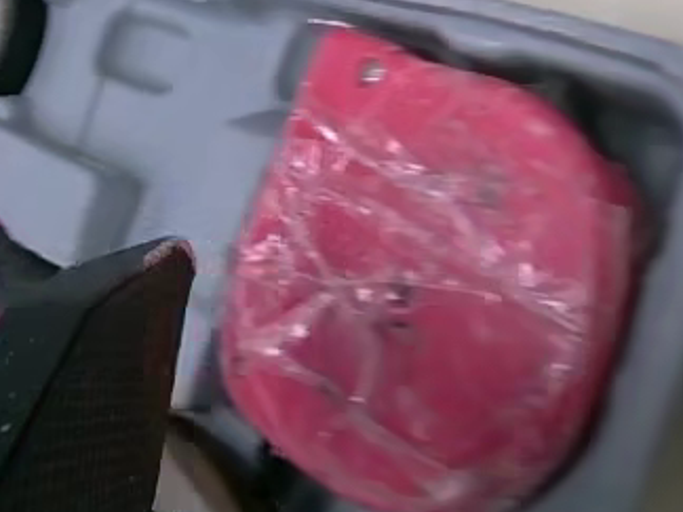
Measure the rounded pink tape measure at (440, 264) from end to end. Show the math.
Physical size ≈ 5.8 cm
Endpoints: (345, 498), (514, 85)
Apparent size = √((514 − 345)² + (498 − 85)²) = 446 px
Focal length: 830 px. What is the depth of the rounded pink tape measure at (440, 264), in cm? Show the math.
Distance from the camera = focal length × physical size ÷ apparent size = 830 × 5.8 ÷ 446 = 10.8 cm
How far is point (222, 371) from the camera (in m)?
0.131
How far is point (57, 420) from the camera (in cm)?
6.5
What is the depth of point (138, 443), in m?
0.084
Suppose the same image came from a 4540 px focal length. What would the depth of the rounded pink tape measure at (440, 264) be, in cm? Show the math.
Distance from the camera = focal length × physical size ÷ apparent size = 4540 × 5.8 ÷ 446 = 59.0 cm
